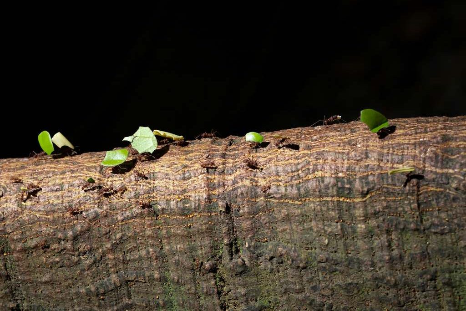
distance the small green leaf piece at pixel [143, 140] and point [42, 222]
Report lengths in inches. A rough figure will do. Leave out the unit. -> 2
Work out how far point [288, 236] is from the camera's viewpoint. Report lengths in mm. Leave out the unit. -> 273
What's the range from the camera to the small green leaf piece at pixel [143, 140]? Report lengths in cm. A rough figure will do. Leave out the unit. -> 30
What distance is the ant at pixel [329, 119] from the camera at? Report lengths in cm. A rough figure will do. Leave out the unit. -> 30
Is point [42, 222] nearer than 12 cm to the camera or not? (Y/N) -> N.
